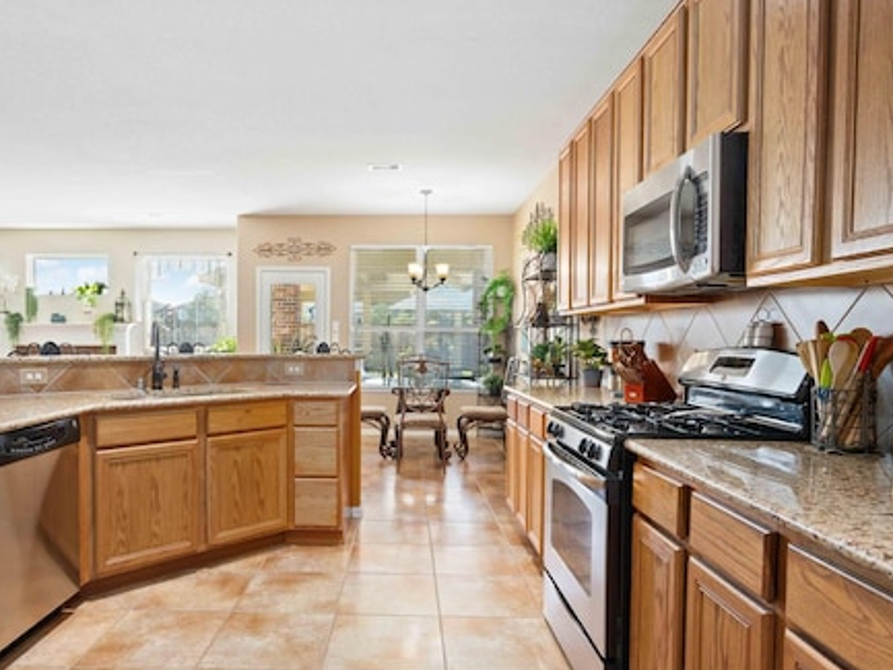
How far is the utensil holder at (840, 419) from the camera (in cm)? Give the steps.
Edges: (862, 377), (862, 452)
Actual size ≈ 19.3 cm
Size in the image = 452 - 377 = 75 px
Focal length ≈ 600 px
Depth = focal length * actual size / size in the image = 600 * 19.3 / 75 = 154.4 cm
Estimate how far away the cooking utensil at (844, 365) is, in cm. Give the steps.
Edges: (837, 337), (840, 388)
Actual size ≈ 13.0 cm
Size in the image = sqrt((840 - 837)^2 + (388 - 337)^2) = 51 px
Depth = focal length * actual size / size in the image = 600 * 13.0 / 51 = 152.9 cm
